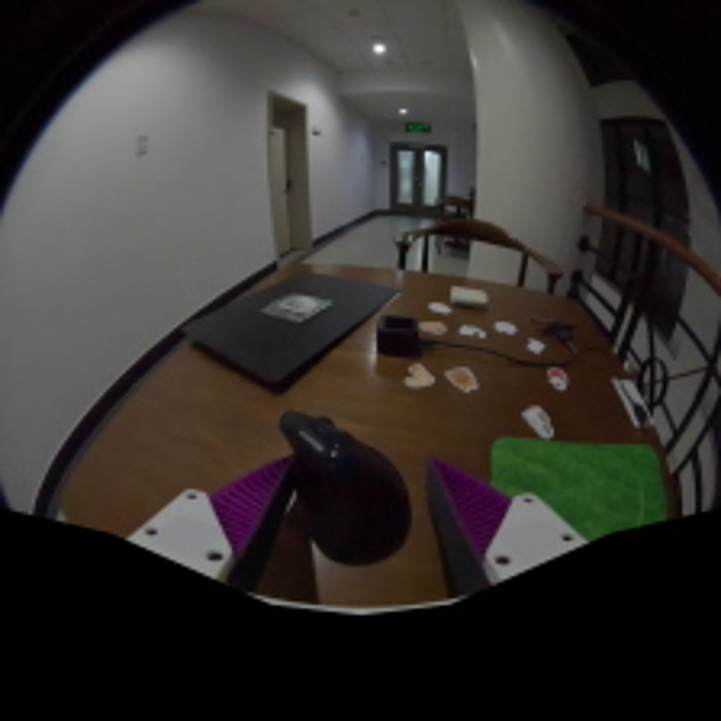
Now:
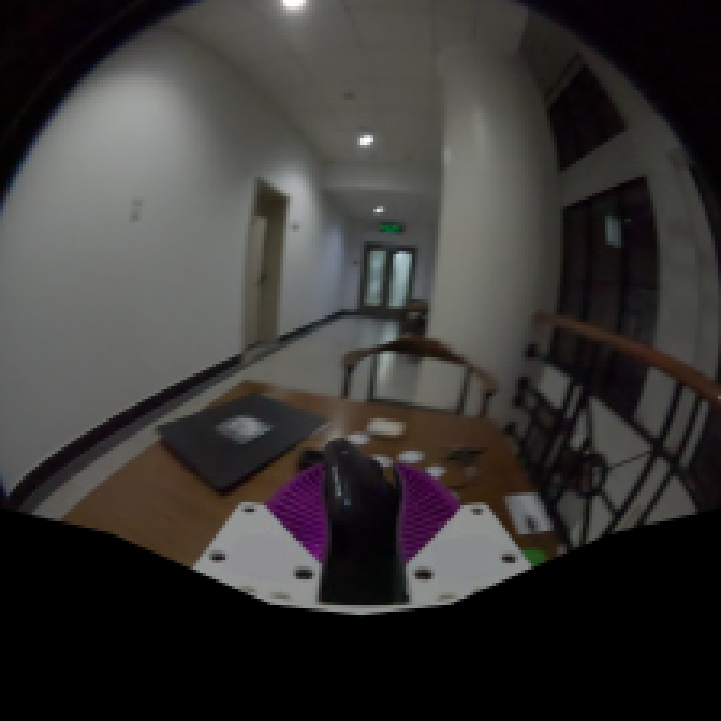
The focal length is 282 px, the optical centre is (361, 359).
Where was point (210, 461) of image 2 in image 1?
[258, 349]
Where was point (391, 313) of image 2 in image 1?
[425, 210]
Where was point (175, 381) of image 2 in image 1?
[209, 299]
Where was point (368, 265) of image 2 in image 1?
[397, 165]
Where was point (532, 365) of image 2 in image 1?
[586, 258]
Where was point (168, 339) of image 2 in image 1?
[197, 259]
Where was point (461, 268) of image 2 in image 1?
[507, 155]
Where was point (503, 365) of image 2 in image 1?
[558, 255]
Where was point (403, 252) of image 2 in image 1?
[432, 152]
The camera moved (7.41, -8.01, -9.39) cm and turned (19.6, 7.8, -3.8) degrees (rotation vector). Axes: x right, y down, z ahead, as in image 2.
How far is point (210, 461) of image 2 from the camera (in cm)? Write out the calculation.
Same point in image 1: (258, 349)
Lens distortion: too large to triangulate
Estimated depth ≈ 39.1 cm
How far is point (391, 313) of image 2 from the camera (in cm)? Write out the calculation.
Same point in image 1: (425, 210)
Lens distortion: too large to triangulate
Estimated depth ≈ 710.4 cm
